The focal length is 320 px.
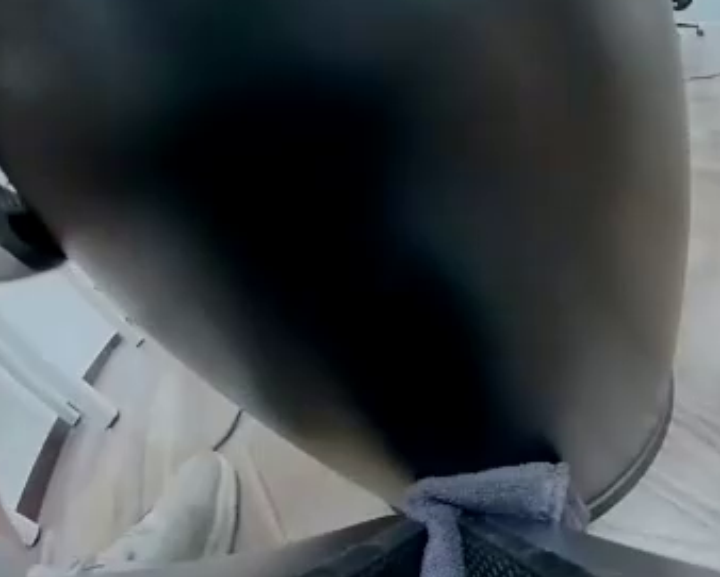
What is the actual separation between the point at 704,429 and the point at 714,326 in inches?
3.09

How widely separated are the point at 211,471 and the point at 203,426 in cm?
15.4

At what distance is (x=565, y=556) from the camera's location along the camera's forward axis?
47 millimetres

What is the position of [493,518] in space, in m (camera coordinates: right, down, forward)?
(0.040, 0.073, 0.080)

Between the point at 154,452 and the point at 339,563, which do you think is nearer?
the point at 339,563

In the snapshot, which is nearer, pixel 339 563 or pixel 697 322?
pixel 339 563

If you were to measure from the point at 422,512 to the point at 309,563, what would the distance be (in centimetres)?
4.7

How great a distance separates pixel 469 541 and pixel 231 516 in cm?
24.8

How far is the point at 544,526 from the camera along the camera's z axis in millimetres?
68

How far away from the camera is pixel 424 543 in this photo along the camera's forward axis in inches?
3.25

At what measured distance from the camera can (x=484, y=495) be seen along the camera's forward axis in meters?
0.084

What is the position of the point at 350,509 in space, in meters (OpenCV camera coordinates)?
(-0.013, 0.146, 0.187)

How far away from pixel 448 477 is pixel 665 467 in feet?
0.386

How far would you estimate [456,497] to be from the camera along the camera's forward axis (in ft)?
0.289

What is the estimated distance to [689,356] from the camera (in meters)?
0.124

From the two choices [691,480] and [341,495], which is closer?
[691,480]

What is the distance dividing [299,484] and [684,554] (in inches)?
10.15

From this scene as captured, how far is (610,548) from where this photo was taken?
46 mm

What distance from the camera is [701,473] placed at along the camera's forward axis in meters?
0.078

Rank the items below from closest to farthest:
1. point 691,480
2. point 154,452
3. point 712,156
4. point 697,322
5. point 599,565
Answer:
point 599,565
point 691,480
point 697,322
point 712,156
point 154,452

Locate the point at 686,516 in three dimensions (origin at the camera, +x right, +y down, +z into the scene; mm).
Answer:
(139, 96, 70)

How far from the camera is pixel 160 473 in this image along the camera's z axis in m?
0.391

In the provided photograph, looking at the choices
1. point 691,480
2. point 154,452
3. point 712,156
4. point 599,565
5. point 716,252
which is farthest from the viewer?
point 154,452
